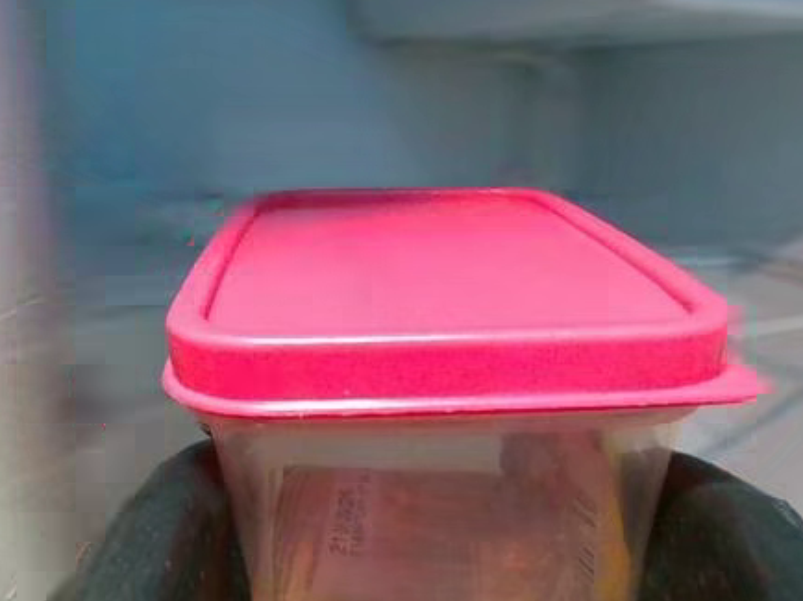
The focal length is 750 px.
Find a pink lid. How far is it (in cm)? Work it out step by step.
Location: (332, 302)
Edges: (172, 307), (713, 294)
Apparent size = sqrt((713 - 172)**2 + (307 - 294)**2) = 541 px
Actual size ~ 6.0 cm
Depth = focal length * actual size / apparent size = 750 * 6.0 / 541 = 8.3 cm
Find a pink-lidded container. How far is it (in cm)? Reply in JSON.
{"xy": [443, 383], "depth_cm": 7.3}
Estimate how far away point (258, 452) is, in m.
0.08
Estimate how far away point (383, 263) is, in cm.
10.9
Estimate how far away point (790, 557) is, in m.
0.07
